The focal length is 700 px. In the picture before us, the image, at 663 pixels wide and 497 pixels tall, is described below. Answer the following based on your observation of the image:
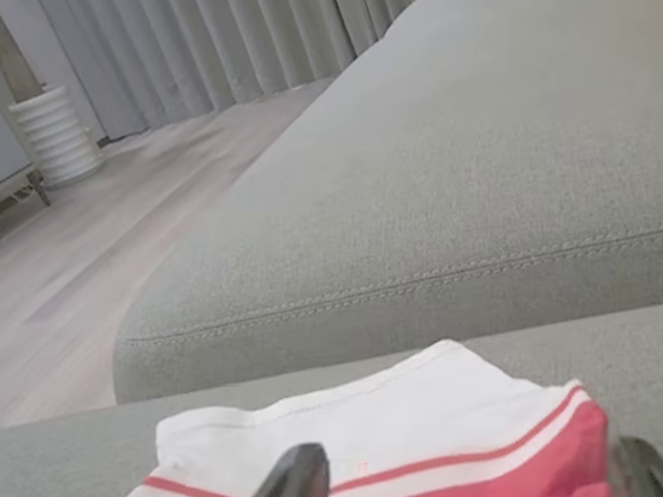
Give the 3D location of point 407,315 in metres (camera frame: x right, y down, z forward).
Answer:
(0.049, 0.043, 0.464)

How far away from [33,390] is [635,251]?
133.7 centimetres

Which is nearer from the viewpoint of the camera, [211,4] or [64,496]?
[64,496]

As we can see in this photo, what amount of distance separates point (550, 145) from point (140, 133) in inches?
150.85

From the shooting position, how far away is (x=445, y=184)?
0.524m

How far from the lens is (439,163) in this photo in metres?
0.558

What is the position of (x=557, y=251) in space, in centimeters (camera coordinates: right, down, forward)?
(14.1, 0.0, 43.3)

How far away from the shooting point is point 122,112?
413.9 centimetres

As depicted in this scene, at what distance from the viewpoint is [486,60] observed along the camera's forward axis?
824 millimetres

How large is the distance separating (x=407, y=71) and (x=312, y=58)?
294.7 centimetres

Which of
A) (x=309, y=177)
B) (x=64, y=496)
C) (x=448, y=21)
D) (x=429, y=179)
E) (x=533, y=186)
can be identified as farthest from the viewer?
(x=448, y=21)

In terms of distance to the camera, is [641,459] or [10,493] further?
[10,493]

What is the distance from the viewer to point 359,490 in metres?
0.200

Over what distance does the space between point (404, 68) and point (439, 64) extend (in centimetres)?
7.4

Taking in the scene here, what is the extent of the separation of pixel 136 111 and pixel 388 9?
4.724 feet

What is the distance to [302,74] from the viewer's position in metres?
3.846

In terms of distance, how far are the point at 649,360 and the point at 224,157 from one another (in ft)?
8.929

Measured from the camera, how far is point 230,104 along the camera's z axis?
3991 millimetres

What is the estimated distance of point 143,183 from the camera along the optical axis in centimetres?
293.3

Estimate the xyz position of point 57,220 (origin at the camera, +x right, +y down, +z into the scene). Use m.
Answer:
(-0.999, -0.084, 2.888)

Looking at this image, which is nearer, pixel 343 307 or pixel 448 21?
pixel 343 307

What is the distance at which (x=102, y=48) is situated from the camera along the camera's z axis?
402.8 cm

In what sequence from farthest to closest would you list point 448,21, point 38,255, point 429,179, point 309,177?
point 38,255, point 448,21, point 309,177, point 429,179
